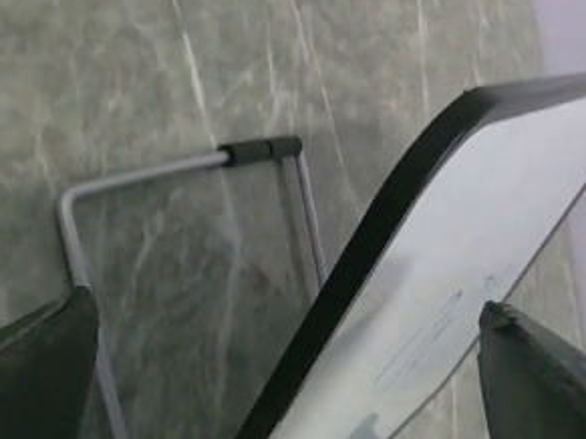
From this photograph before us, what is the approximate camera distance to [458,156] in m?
0.13

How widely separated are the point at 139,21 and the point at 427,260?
178 millimetres

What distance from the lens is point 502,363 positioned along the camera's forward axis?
13.2cm

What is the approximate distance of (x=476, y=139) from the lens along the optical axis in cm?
13.7

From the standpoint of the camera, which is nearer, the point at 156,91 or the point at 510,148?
the point at 510,148

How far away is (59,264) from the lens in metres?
0.26

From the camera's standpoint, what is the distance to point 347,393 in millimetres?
194

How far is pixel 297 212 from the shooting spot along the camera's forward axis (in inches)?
15.22

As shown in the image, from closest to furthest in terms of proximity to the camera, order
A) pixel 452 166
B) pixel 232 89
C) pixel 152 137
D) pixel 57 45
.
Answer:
pixel 452 166 < pixel 57 45 < pixel 152 137 < pixel 232 89

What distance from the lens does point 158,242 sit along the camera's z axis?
29.9 cm

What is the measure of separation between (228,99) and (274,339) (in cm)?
10.9

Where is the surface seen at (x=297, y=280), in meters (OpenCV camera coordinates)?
(0.002, 0.029, 0.380)

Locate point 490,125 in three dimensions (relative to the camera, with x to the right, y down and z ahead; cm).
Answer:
(3.5, -1.7, 13.9)

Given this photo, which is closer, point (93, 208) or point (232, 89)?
point (93, 208)

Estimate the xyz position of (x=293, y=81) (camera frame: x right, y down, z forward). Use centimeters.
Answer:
(0.0, -6.9, 39.6)

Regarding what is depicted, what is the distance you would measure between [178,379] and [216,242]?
60mm

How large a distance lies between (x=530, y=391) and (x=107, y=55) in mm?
215

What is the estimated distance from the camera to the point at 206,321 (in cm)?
31.8

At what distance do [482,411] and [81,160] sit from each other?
1.328ft

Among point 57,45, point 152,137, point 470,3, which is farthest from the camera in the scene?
point 470,3

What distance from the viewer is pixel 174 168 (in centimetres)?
30.9

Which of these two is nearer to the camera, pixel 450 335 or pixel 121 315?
pixel 121 315

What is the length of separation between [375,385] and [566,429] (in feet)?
0.41
